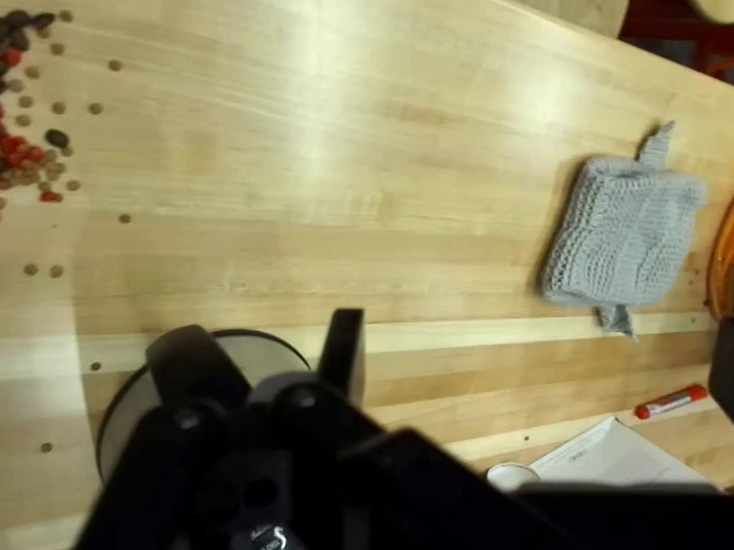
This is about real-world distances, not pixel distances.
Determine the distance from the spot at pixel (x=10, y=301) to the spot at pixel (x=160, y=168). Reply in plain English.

Somewhere around 0.110 m.

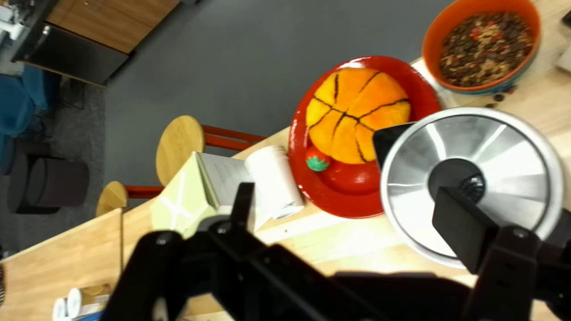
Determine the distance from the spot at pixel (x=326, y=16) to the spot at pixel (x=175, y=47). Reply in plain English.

Somewhere around 1.698 m.

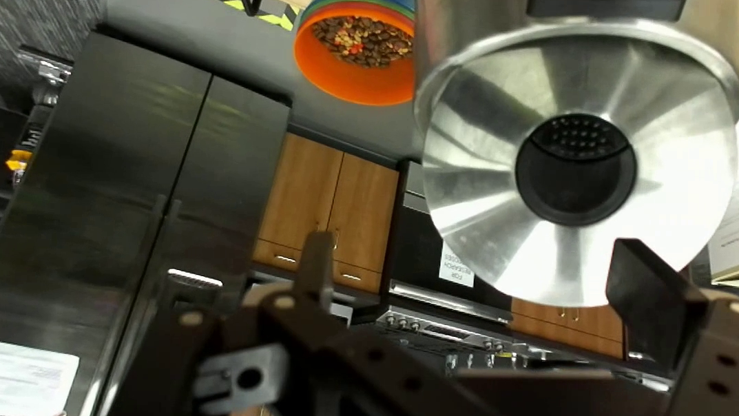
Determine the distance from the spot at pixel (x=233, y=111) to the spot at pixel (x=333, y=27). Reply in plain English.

Somewhere around 2.186 m.

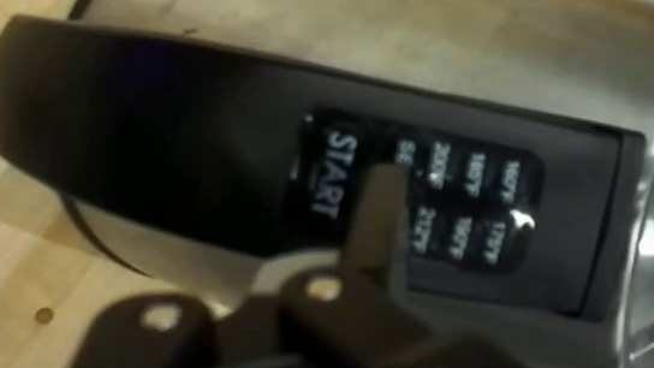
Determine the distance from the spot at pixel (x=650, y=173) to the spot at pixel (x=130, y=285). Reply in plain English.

Somewhere around 0.250 m.

